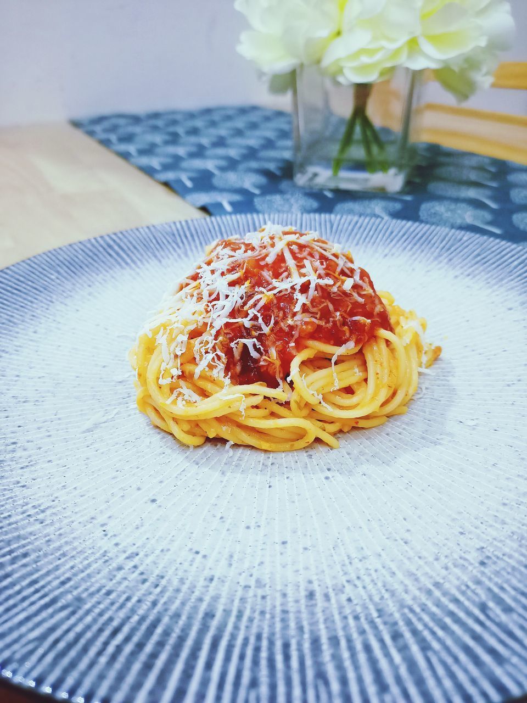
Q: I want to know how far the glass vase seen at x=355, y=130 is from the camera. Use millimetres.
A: 549 millimetres
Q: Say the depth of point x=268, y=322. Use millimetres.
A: 376 millimetres
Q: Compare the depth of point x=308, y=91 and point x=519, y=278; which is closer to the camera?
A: point x=519, y=278
